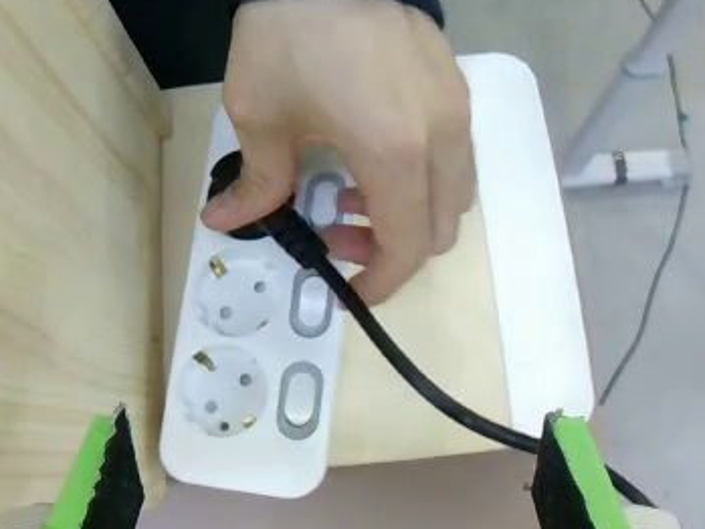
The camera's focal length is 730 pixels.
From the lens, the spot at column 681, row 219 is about 135.0cm away.
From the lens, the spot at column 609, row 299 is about 131.7cm away.
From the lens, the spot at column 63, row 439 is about 22.0cm away.
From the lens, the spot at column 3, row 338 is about 18.4cm away.
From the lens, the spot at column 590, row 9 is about 146.7cm away.
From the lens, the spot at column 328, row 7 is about 23.6cm away.
